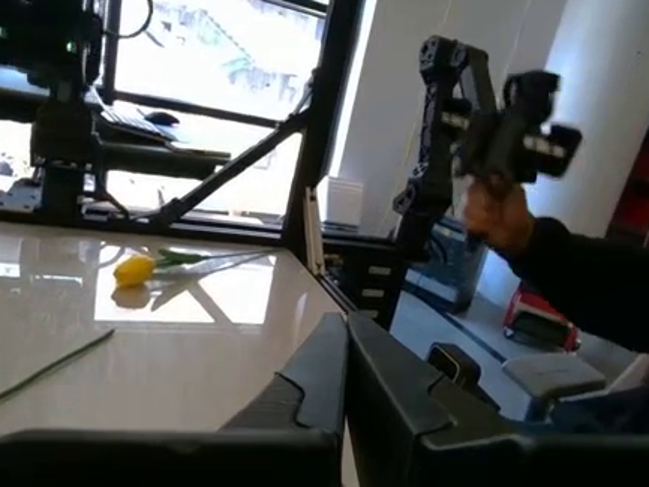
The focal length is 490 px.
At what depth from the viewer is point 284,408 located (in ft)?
0.206

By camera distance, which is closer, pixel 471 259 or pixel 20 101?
pixel 20 101

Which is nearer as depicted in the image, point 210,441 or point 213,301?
point 210,441

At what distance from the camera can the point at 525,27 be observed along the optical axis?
3.522m

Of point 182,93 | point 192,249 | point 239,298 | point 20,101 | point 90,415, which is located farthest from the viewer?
point 182,93

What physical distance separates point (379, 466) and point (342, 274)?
0.842m

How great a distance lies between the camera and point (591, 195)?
356.6 cm

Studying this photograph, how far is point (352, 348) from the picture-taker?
0.087 meters

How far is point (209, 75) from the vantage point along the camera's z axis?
3210 millimetres

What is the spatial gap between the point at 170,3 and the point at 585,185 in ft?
10.104

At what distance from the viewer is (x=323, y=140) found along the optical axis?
832mm

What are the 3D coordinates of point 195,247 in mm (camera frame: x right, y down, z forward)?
(-199, 7, 737)

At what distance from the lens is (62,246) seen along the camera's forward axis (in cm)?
62.3

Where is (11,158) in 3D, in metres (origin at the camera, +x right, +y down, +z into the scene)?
(-0.627, -0.171, 0.937)

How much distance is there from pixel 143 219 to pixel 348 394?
0.722 metres

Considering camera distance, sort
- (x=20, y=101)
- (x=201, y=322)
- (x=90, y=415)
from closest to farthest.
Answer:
(x=90, y=415) < (x=201, y=322) < (x=20, y=101)

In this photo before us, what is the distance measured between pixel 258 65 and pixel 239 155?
271.2 cm

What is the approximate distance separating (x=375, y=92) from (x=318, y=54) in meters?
2.732

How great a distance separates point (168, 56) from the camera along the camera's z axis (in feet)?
10.236

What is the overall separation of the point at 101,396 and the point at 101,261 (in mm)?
283

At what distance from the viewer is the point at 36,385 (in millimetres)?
362

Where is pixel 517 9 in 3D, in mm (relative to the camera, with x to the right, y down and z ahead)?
(1349, -1637, 3476)

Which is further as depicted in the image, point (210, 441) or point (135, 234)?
point (135, 234)
